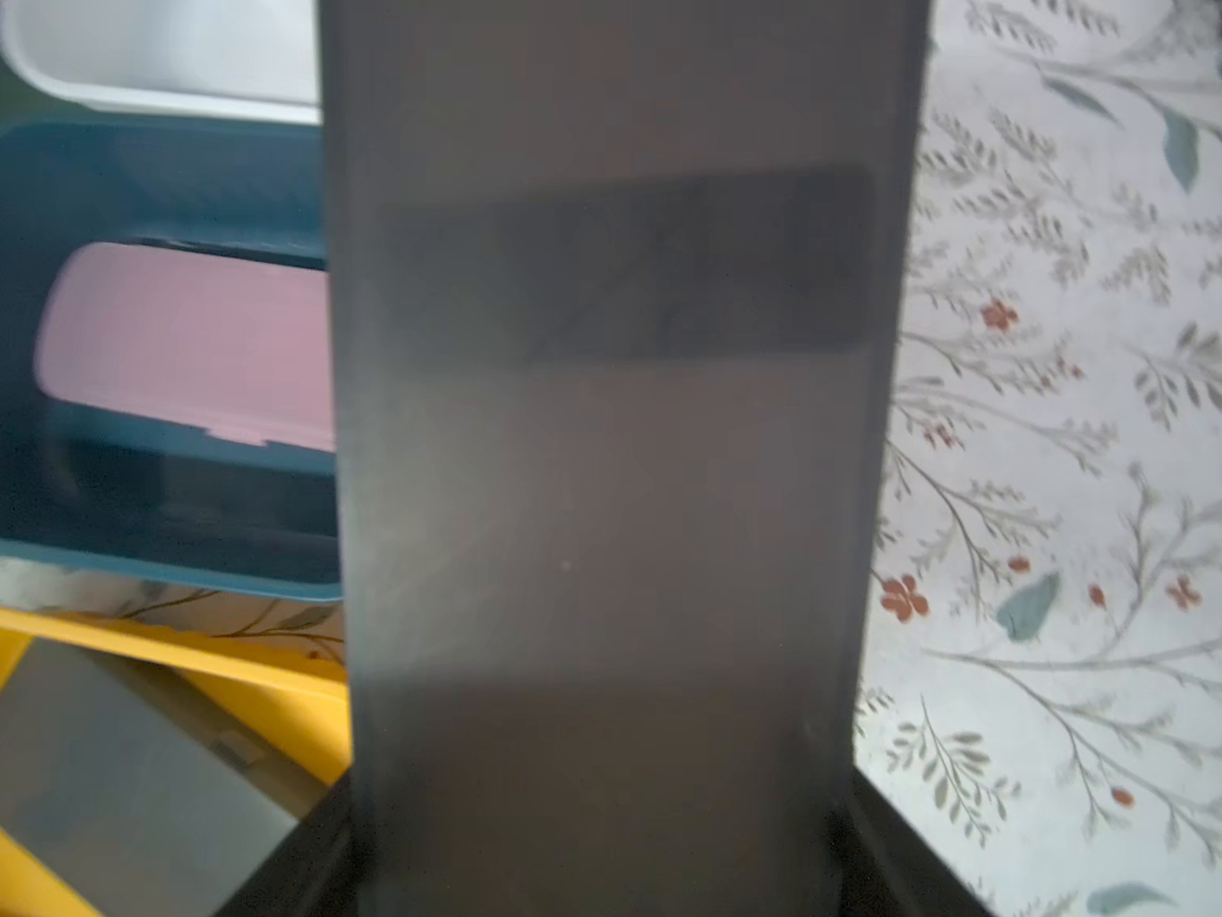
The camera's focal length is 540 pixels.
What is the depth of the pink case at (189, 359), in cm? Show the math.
Physical span ≈ 7.6 cm
Edge pixels: (180, 423), (206, 254)
Span in the image = √((206 - 180)² + (423 - 254)²) = 171 px
Distance = focal length × physical span / span in the image = 540 × 7.6 / 171 = 24.0 cm
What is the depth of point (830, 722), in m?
0.071
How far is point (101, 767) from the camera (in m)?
0.209
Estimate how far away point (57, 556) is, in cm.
18.8
